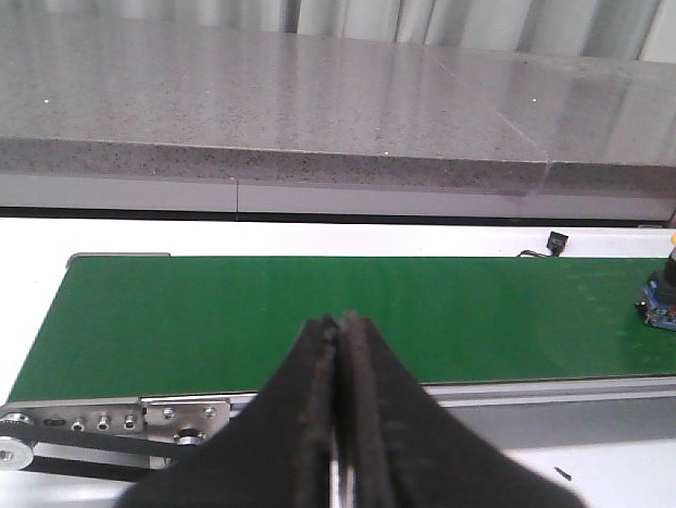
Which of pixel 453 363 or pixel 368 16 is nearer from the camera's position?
pixel 453 363

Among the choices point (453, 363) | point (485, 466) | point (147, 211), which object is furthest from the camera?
point (147, 211)

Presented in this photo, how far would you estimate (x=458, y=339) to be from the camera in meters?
0.397

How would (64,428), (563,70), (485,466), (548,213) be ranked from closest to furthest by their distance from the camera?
(485,466) < (64,428) < (548,213) < (563,70)

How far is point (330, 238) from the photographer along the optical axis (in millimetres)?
631

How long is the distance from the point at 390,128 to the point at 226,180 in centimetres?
22.7

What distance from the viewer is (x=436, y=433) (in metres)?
0.073

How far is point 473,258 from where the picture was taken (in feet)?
1.617

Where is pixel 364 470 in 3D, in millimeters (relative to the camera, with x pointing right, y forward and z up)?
(3, 70, -28)

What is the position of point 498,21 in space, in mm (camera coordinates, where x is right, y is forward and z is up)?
(375, 1234, 544)

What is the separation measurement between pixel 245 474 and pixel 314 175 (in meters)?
0.566

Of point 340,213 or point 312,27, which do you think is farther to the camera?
point 312,27

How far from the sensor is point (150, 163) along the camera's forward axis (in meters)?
0.580

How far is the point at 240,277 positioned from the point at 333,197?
0.241 meters

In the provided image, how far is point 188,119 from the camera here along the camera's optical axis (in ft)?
2.094

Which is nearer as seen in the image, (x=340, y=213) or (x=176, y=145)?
(x=176, y=145)

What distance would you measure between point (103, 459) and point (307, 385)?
0.944 ft

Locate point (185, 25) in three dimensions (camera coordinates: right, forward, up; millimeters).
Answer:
(-309, 1068, 463)

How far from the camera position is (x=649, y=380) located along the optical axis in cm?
39.1

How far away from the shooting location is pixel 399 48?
1.125m

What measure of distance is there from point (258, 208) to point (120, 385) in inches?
13.45

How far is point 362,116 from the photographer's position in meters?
0.717

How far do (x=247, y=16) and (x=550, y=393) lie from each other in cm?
100.2
